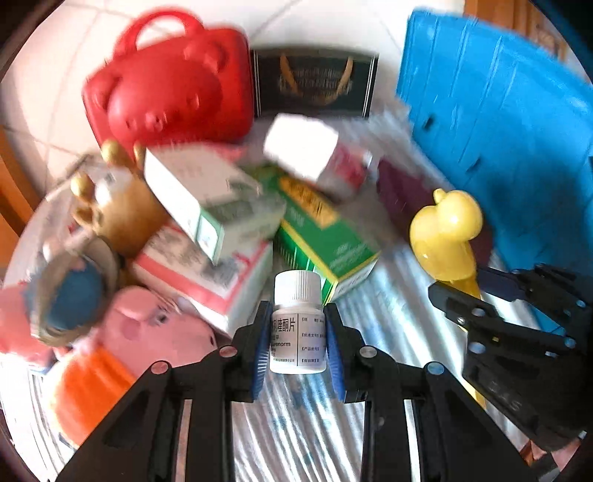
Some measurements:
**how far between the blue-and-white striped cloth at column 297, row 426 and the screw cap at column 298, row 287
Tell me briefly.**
Approximately 6.9 inches.

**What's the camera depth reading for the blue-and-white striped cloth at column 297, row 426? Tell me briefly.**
The depth is 7.1 inches.

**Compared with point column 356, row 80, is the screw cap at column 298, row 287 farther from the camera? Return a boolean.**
false

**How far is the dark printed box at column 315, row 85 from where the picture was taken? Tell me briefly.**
The dark printed box at column 315, row 85 sits about 16.6 inches away.

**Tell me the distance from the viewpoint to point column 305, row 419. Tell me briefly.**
7.3 inches.

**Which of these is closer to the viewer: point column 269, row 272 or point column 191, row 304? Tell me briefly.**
Point column 191, row 304, I think.

